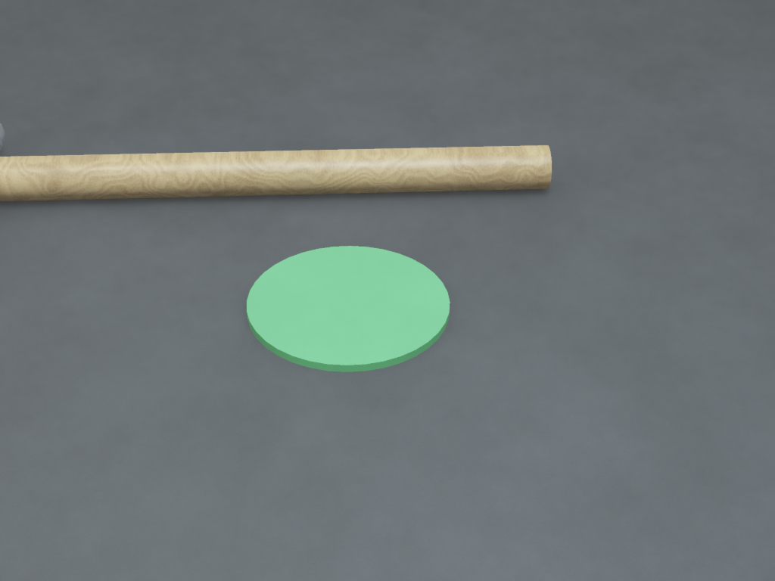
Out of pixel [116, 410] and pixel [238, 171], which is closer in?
pixel [116, 410]
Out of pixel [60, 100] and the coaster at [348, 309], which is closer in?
the coaster at [348, 309]
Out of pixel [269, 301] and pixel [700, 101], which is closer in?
pixel [269, 301]
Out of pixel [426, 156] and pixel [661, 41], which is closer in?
pixel [426, 156]
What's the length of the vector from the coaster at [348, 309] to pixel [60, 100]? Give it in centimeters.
29.9 cm
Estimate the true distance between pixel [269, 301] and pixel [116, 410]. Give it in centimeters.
9.9 cm
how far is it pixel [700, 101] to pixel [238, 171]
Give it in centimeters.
31.6 cm
